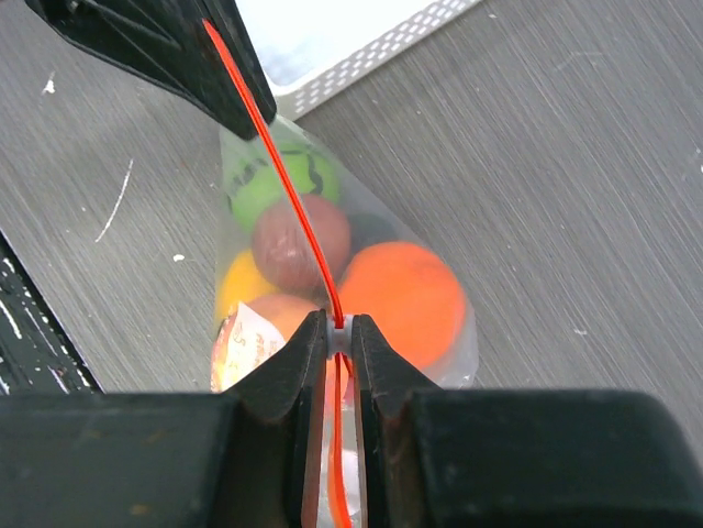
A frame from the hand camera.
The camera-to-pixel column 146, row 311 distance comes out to 37.8 cm.
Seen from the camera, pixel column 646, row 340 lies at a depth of 41.4 cm.
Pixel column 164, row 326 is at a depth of 37.9 cm.
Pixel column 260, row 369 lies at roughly 9.4 cm from the camera.
